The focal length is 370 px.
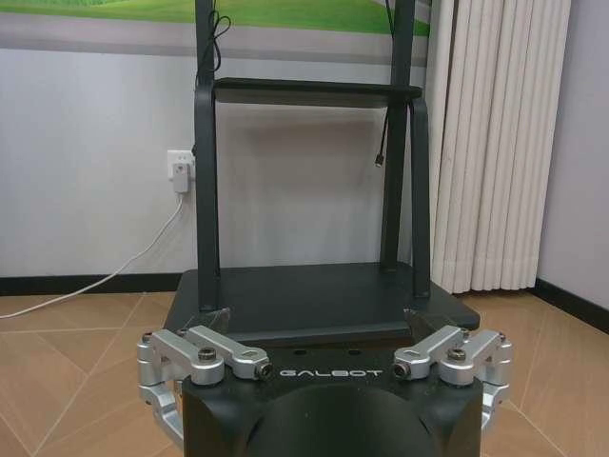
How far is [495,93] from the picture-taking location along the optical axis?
1.017 meters

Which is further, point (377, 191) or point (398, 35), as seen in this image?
point (377, 191)

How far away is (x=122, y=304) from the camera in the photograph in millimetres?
1067

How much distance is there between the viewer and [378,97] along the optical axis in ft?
2.914

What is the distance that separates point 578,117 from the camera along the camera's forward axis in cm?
102.1

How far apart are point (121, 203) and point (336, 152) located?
0.657 meters

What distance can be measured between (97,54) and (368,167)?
32.49 inches

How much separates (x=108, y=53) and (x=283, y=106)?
490 millimetres

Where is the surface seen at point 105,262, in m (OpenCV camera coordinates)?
(-0.590, 0.093, 1.120)

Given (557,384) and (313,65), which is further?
(313,65)

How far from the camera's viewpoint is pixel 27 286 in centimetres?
109.6

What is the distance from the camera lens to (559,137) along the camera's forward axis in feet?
3.530

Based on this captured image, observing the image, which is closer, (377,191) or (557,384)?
(557,384)

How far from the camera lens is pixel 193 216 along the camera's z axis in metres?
1.101

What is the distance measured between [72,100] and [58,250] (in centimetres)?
43.5

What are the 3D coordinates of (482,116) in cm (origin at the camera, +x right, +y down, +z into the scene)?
(50.7, -31.9, 102.7)

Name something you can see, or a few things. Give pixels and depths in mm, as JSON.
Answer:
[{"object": "TV stand", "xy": [314, 296], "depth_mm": 932}]

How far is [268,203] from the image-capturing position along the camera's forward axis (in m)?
1.146
